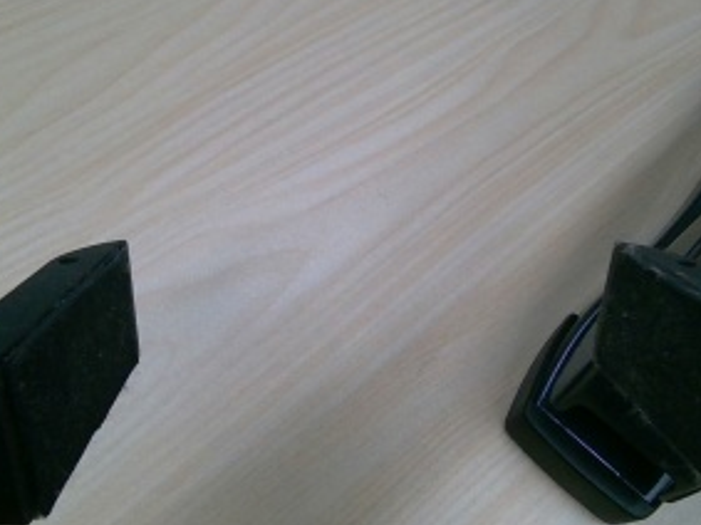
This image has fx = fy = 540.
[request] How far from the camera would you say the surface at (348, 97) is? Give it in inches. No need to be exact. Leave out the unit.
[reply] 9
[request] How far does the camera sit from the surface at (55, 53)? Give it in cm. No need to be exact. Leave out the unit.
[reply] 23
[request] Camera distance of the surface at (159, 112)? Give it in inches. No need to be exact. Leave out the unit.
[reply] 9
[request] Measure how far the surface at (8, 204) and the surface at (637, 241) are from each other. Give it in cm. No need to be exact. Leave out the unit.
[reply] 24
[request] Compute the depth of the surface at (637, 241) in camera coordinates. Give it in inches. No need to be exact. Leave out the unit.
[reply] 8
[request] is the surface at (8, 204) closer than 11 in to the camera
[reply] Yes
